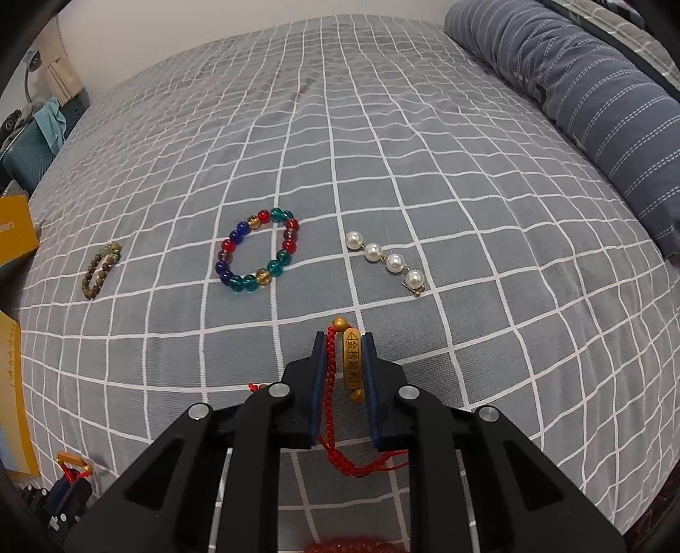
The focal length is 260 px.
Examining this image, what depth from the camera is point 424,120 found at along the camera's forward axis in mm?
277

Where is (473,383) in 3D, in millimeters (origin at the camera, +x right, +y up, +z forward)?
(72, -61, 128)

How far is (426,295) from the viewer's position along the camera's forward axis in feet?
0.511

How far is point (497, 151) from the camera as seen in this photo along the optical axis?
24.2 cm

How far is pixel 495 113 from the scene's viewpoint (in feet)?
1.016

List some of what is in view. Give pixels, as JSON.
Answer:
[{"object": "short pearl strand", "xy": [385, 260]}, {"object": "multicoloured glass bead bracelet", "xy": [255, 251]}, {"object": "striped pillow", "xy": [587, 98]}]

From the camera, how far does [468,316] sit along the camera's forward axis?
148 millimetres

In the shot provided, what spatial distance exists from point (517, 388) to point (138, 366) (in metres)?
0.247

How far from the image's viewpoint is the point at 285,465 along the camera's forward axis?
110 mm

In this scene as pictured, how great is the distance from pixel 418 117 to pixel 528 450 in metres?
0.349

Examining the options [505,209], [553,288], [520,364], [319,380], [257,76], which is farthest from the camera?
[257,76]

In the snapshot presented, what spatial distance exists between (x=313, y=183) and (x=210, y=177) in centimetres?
11.5

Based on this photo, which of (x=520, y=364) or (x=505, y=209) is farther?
(x=505, y=209)

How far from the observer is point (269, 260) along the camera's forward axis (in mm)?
172

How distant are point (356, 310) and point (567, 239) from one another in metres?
0.199

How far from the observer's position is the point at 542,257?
0.543ft

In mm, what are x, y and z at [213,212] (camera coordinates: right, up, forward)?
(-114, 56, 199)

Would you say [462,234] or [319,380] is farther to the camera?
[462,234]
